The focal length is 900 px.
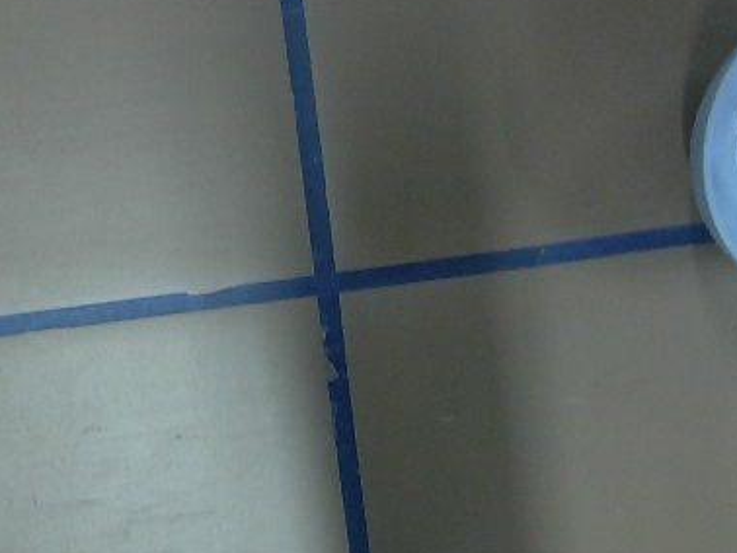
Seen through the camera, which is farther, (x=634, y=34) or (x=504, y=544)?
(x=504, y=544)

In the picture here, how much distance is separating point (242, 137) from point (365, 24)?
0.072 metres

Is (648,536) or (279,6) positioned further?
(648,536)

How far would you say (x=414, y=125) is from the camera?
413 mm

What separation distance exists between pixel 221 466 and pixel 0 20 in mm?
222

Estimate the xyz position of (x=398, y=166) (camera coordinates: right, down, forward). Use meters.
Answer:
(0.013, -0.049, 0.415)

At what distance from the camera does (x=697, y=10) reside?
0.420 m

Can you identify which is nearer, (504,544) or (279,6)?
(279,6)

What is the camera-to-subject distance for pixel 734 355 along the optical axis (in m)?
0.445

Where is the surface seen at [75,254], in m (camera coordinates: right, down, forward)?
(-0.133, -0.010, 0.405)

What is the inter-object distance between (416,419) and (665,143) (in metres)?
0.171

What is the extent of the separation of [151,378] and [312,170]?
0.122 m

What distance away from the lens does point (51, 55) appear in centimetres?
39.2

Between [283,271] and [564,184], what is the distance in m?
0.134

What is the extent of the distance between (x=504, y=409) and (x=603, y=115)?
143mm

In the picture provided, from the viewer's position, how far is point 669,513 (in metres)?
0.452

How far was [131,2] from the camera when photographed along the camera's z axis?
15.48 inches

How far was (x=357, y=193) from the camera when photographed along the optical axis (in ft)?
1.360

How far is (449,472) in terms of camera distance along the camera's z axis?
437 millimetres

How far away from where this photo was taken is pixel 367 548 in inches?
17.27

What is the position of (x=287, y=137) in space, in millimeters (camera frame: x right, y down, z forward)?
(-36, -62, 408)
